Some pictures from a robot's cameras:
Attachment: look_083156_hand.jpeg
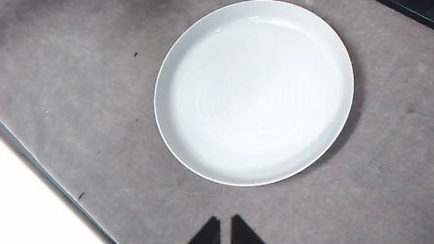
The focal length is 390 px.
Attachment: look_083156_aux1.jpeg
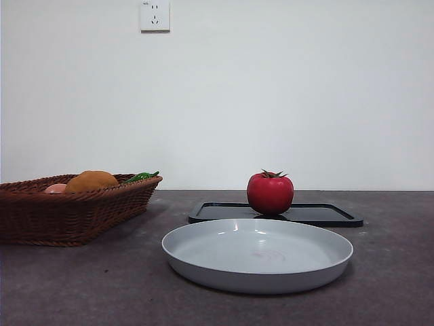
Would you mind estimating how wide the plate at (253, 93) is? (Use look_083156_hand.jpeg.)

7 inches.

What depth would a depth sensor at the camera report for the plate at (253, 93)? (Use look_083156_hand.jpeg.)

15 inches.

